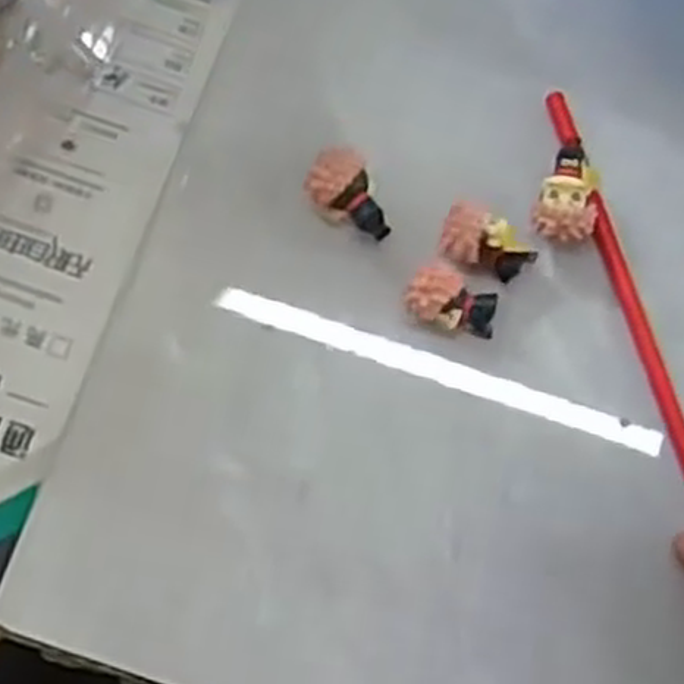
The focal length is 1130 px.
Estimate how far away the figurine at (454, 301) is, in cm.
35.9
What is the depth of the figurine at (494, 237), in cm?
36.4
